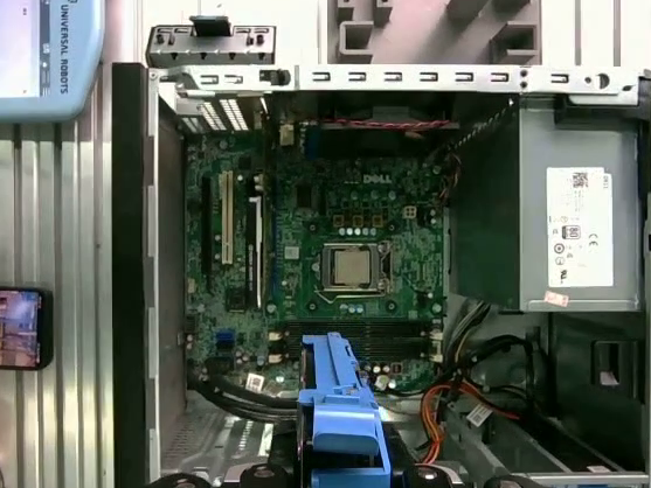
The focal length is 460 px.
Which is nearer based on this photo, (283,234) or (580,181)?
(580,181)

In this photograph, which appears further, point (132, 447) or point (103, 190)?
point (103, 190)

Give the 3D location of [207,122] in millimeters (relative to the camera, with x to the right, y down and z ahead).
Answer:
(-102, -105, 396)

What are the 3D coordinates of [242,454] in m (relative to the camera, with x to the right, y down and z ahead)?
(-0.061, 0.156, 0.333)

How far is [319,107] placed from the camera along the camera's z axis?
1.016 feet

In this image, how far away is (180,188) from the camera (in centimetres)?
42.6

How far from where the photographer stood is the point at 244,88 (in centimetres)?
28.3

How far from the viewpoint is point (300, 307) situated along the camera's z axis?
17.21 inches

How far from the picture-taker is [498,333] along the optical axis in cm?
45.4

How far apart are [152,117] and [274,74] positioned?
0.264 ft

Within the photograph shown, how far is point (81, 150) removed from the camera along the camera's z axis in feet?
1.47

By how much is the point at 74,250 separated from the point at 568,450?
1.535 ft

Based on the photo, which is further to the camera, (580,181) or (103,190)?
(103,190)

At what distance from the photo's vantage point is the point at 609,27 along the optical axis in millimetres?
475

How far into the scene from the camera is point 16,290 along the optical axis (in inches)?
16.87

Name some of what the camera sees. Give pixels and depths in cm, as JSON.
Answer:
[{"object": "blue carrier", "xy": [340, 422], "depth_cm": 12.2}]

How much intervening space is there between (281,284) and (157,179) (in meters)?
0.18

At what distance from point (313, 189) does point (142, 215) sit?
0.637 feet
